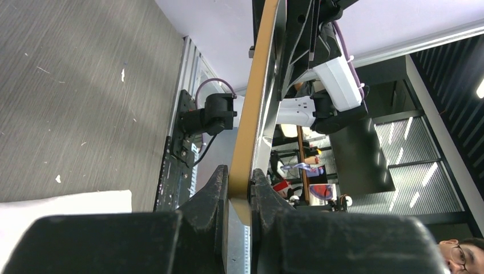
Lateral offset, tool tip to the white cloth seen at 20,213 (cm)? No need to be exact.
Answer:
24 left
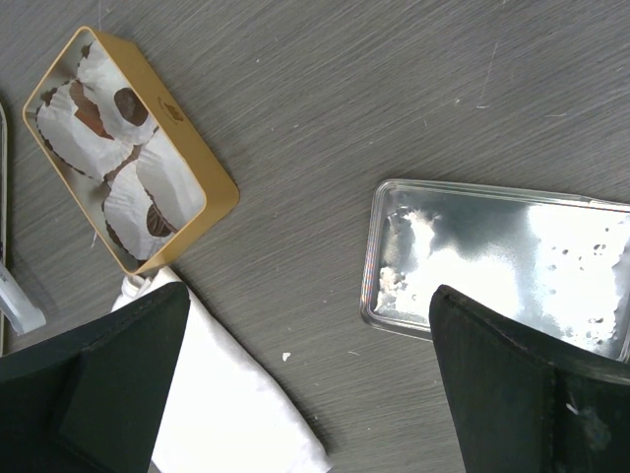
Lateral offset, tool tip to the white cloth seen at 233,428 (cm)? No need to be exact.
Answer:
7 left
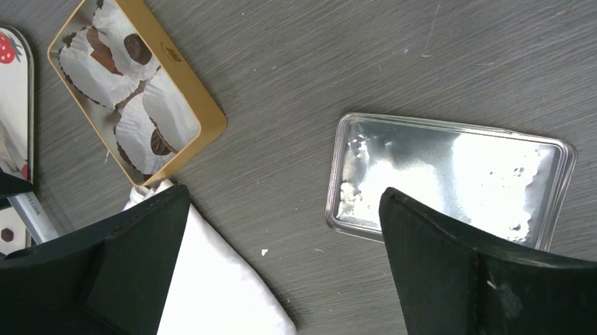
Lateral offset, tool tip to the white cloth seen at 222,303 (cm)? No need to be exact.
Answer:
7 left
